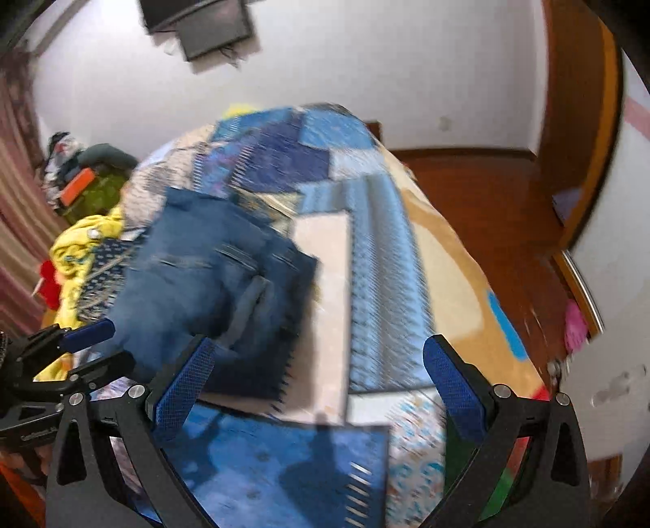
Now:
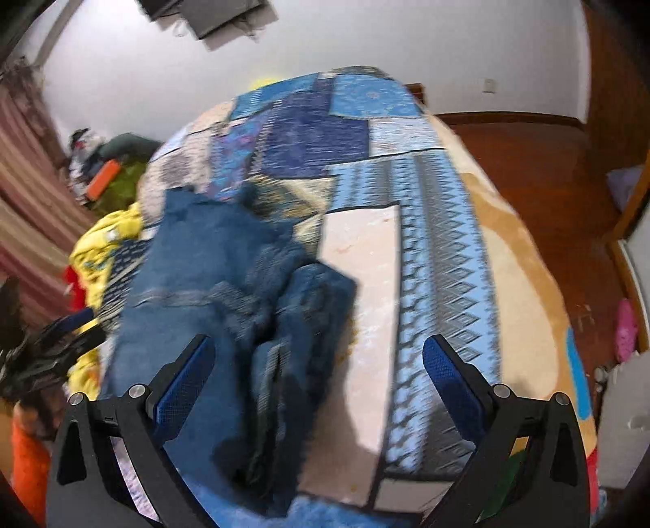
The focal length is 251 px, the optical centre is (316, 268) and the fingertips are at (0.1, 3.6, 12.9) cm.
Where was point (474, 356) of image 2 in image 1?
[410, 316]
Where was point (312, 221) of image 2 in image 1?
[282, 223]
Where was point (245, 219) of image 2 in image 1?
[238, 210]
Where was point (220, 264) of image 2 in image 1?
[221, 239]
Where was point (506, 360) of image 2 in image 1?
[437, 320]
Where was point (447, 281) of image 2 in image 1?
[387, 265]
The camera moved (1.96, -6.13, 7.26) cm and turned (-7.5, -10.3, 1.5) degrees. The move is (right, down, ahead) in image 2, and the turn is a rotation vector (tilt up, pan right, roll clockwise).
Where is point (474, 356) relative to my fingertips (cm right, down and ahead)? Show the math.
In image 1: (410, 316)
Lens distortion: too large to triangulate
Estimated depth ~ 14.7 cm
Right of the camera ~ 11.4 cm
Down from the camera ~ 6.4 cm
Offset = (right, down, depth) - fingertips = (11.4, 6.4, 14.7) - (0.1, 3.6, 12.9) = (11.3, 2.8, 1.8) cm
Between the fingers? no
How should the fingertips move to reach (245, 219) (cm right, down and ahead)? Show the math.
In image 1: (238, 210)
Lens distortion: small
Corrected for the turn = (238, 210) rotated by (7.5, 10.3, -1.5) degrees = (281, 179)
Parallax in y = 179 - 219 = -40 px
Pixels from centre = 179 - 268 = -89 px
Depth = (focal length * move down - pixels from centre * move ahead) / parallax = (251 * (-6.13) - (-89) * 7.26) / (-40) = (-1538.63 - (-646.14)) / (-40) = -892.49 / (-40) = 22.3 cm
Right of the camera ~ -6.6 cm
Down from the camera ~ -4.6 cm
Offset = (right, down, depth) - fingertips = (-6.6, -4.6, 22.3) - (0.1, 3.6, 12.9) = (-6.7, -8.2, 9.4) cm
Between the fingers? no
